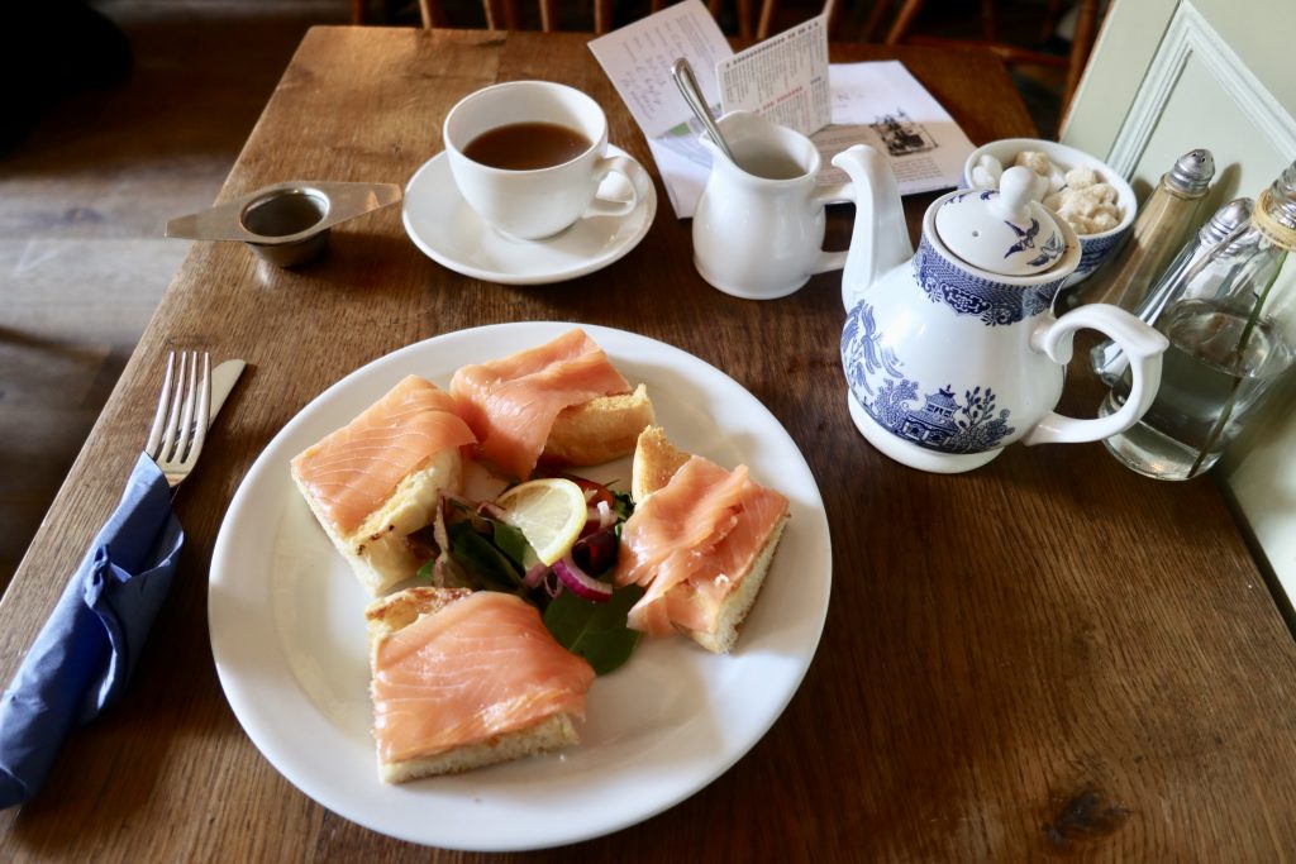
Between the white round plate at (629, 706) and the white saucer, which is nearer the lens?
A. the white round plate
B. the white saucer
A
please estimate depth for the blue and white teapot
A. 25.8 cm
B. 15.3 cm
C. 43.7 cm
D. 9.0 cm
C
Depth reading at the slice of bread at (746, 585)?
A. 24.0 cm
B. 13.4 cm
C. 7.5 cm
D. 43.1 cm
D
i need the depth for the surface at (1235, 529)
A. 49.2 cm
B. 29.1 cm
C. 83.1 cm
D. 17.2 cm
A
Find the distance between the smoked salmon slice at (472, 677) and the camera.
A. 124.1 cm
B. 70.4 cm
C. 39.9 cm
C
